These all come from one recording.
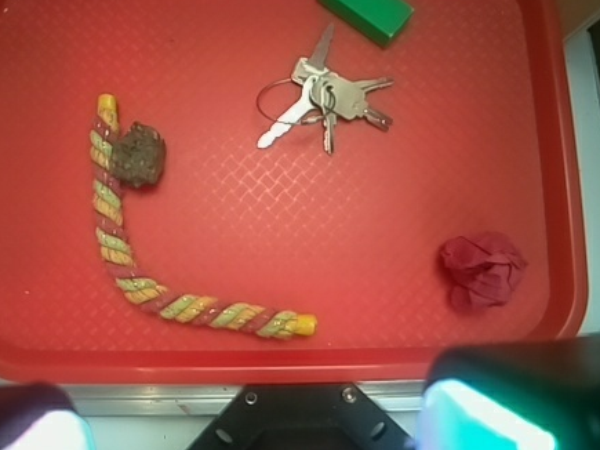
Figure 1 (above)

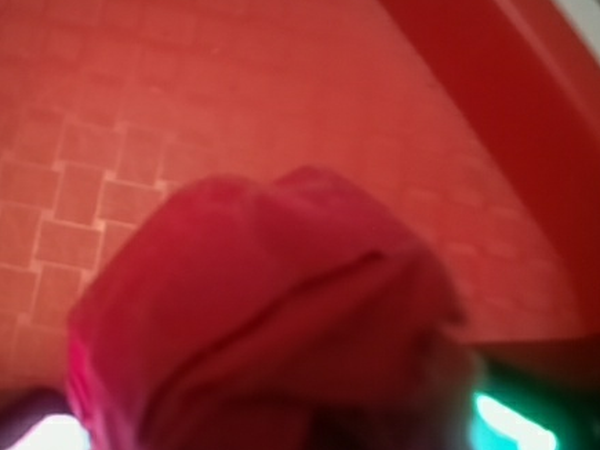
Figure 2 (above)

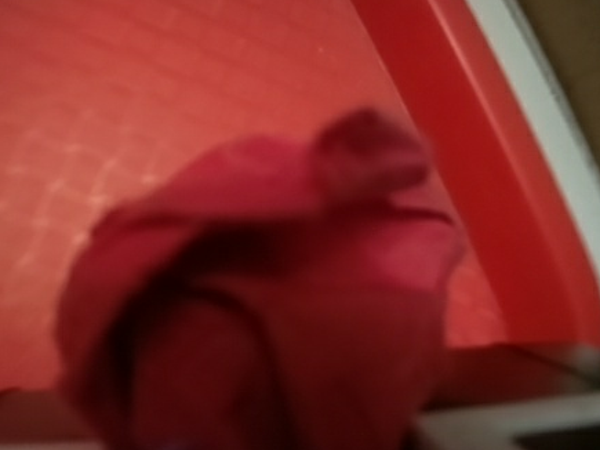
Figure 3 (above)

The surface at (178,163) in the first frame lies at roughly 295 millimetres from the camera.
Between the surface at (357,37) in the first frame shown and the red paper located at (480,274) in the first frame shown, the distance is 177 millimetres.
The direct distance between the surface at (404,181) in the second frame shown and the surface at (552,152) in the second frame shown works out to 25 millimetres.
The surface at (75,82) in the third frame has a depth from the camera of 95 millimetres.
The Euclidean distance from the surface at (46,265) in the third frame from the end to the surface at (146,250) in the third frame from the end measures 66 millimetres.
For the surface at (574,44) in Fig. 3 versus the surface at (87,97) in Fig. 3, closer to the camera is the surface at (87,97) in Fig. 3.
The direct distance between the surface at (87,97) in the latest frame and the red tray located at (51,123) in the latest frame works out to 10 millimetres.
